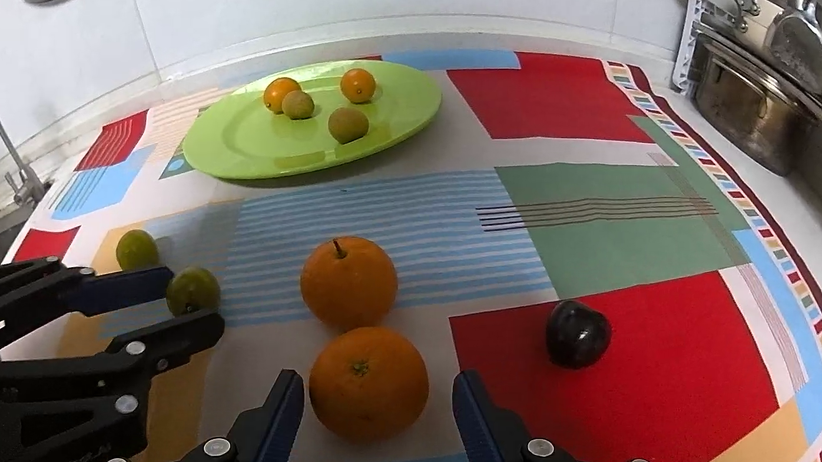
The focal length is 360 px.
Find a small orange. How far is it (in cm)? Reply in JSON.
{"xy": [367, 384], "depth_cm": 10.8}
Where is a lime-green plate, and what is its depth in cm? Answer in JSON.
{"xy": [237, 139], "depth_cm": 27.3}
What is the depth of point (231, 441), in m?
0.077
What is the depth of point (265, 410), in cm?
9.3
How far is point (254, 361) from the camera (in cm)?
15.2
